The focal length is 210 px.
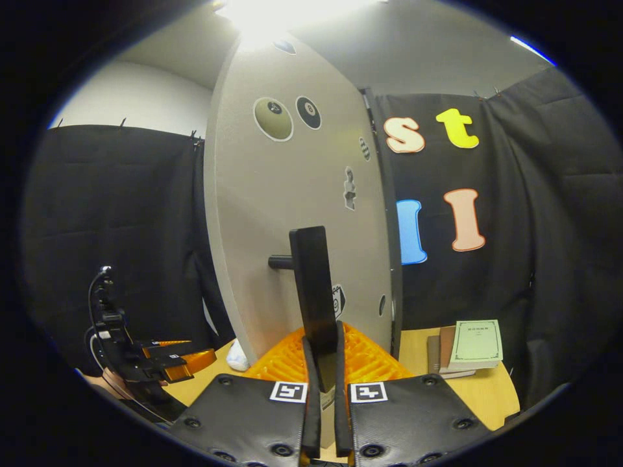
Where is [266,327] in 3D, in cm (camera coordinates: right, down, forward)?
(-2.9, 6.5, 11.3)

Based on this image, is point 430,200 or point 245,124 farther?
point 430,200

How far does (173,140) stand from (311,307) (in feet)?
3.423

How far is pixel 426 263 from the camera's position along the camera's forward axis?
31.50 inches

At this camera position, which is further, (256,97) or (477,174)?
(477,174)

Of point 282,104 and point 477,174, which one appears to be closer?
point 282,104

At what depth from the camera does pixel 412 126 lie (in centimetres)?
80.6

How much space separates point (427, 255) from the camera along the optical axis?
799 mm

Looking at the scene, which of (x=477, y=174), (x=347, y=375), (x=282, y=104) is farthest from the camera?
(x=477, y=174)

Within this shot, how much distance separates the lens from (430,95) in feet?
2.482

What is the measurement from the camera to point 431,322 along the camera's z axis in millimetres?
780

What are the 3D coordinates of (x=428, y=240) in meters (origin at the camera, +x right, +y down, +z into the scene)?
(0.508, 0.032, 0.798)

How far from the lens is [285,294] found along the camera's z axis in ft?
0.422

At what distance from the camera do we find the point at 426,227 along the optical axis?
801mm

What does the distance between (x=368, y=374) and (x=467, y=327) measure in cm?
74.0

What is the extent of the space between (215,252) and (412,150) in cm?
98.8

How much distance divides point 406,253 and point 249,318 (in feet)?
2.778

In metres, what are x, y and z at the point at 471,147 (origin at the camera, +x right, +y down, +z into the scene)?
(0.766, -0.489, 0.702)

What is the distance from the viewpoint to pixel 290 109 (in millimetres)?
142

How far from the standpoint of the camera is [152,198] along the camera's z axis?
0.732 m

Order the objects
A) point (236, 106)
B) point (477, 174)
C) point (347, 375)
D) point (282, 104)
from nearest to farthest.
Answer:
point (347, 375) → point (236, 106) → point (282, 104) → point (477, 174)

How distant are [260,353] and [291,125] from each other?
185mm

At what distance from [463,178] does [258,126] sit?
0.974 m
